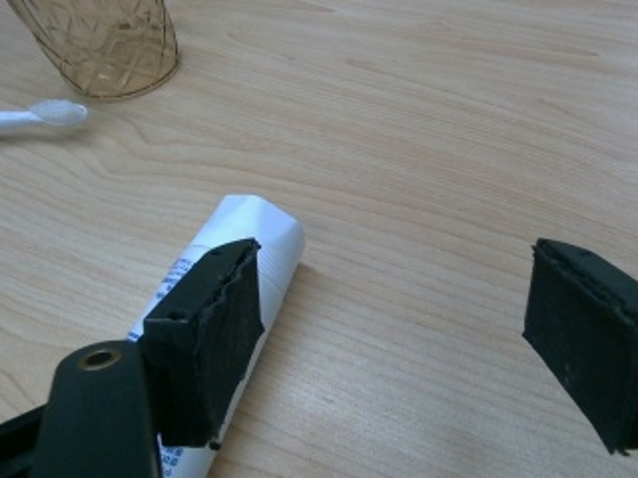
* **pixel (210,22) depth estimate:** 31.2 cm
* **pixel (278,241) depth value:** 15.4 cm
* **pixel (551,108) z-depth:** 22.6 cm
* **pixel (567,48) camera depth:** 25.6 cm
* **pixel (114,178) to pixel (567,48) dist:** 27.3 cm
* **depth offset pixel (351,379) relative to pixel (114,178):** -7.4 cm
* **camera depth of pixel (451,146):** 21.6 cm
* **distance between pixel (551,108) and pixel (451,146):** 6.4 cm
